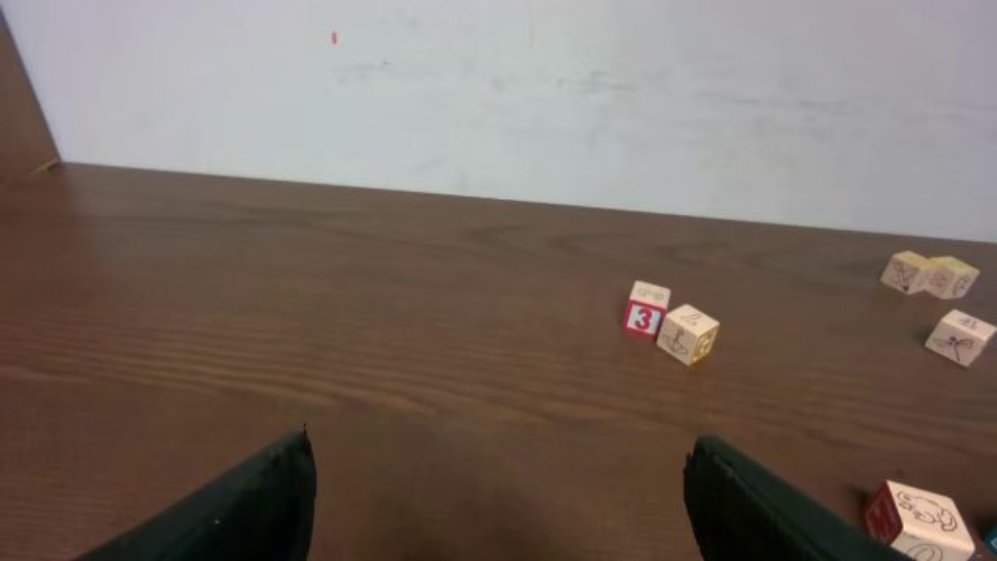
How far ahead, along the approach direction, is the pale block seen at [690, 329] from the gripper fingers?

24.5 centimeters from the fingertips.

What lateral offset separates the pale block seen at [690, 329] from the gripper's fingertips?

Roughly 13.7 centimeters right.

